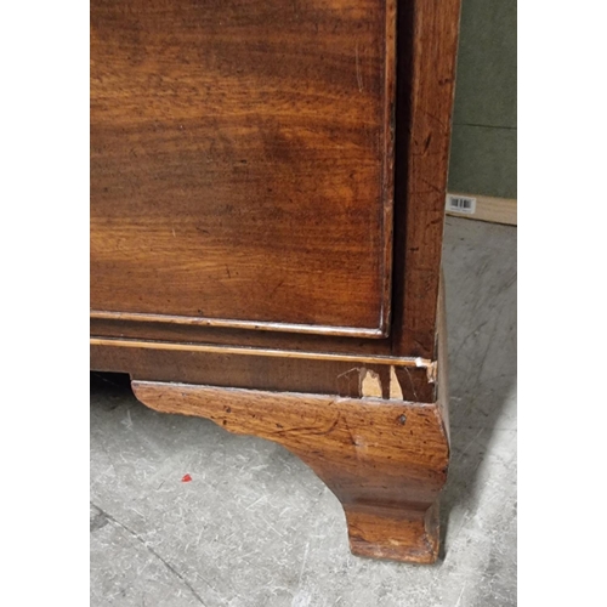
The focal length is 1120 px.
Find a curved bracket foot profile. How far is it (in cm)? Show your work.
Location: (341, 454)
Opposite edges: (132, 381), (436, 500)
Size in the image = sqrt((436 - 132)^2 + (500 - 381)^2) = 326 px
Real size ≈ 22.5 cm
Distance from the camera = focal length * real size / size in the image = 1120 * 22.5 / 326 = 77.3 cm
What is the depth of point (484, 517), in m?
0.855
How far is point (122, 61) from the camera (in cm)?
66.2
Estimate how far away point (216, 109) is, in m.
0.664
